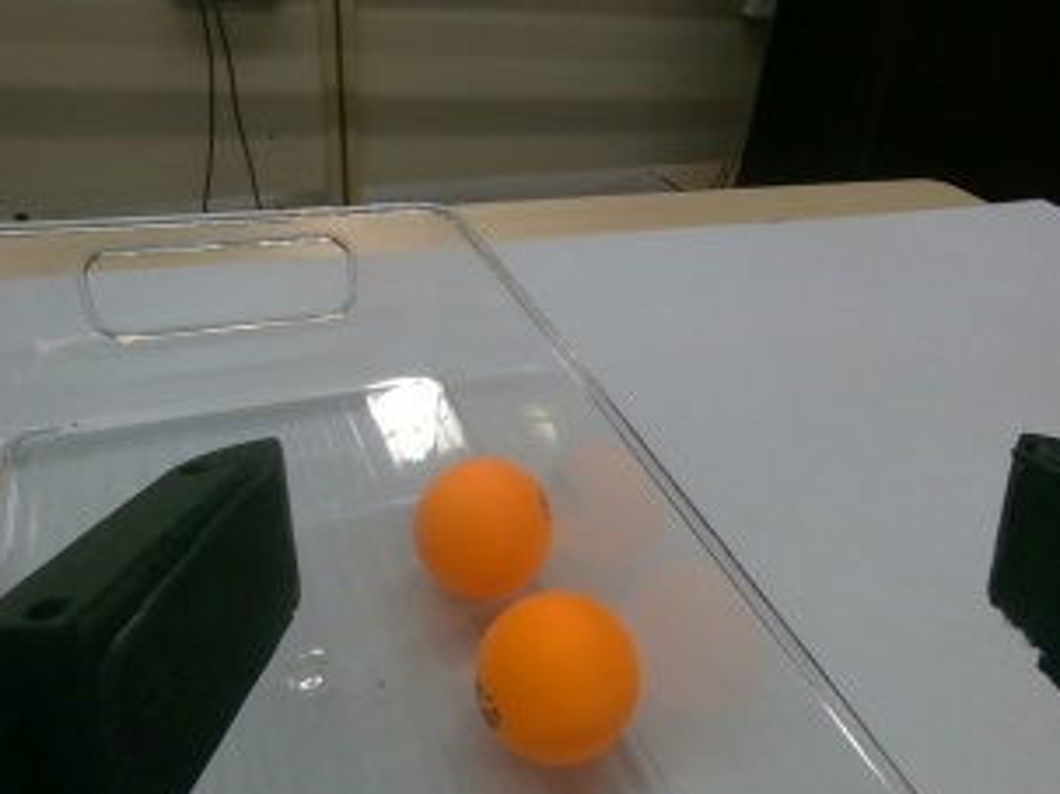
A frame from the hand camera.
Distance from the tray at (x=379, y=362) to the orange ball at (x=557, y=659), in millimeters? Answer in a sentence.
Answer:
The segment joining the orange ball at (x=557, y=659) and the tray at (x=379, y=362) has a length of 185 mm.
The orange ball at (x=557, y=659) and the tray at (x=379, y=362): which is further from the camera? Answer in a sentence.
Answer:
Between the orange ball at (x=557, y=659) and the tray at (x=379, y=362), the greater distance from the camera belongs to the tray.
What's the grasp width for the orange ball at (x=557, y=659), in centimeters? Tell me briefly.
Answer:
The orange ball at (x=557, y=659) is approximately 3.9 cm in width.
